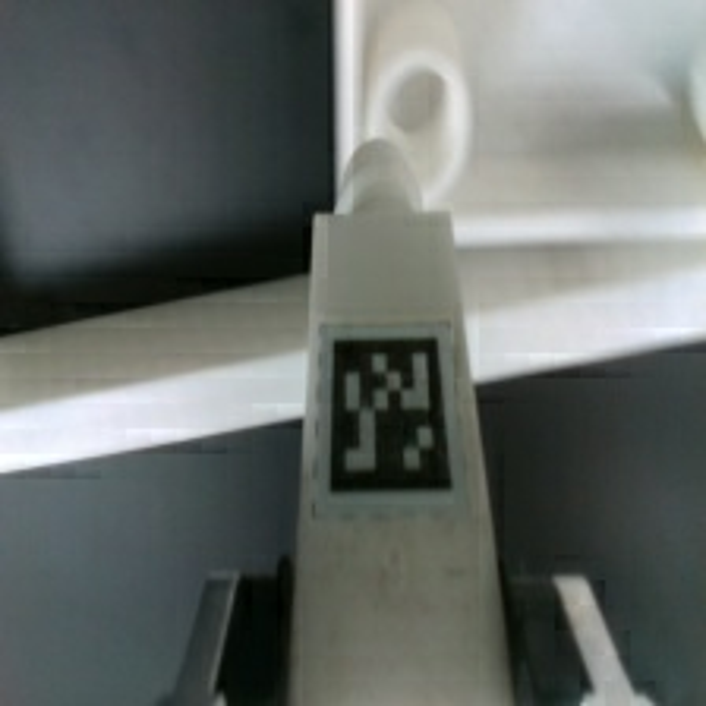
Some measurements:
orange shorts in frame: no
